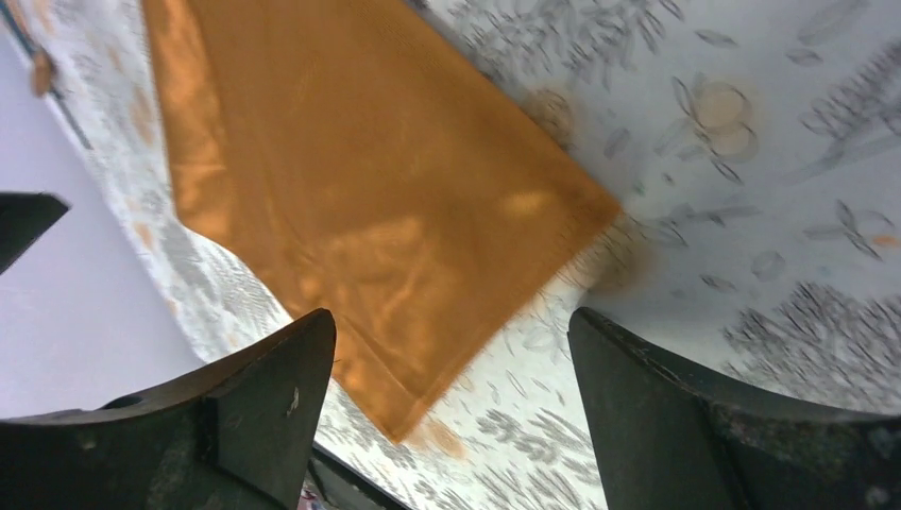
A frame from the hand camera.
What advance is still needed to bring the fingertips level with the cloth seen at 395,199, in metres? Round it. 0.06 m
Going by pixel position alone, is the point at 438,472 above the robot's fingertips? no
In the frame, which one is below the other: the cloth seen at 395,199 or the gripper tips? the gripper tips
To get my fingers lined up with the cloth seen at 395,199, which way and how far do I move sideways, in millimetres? left by 23 mm
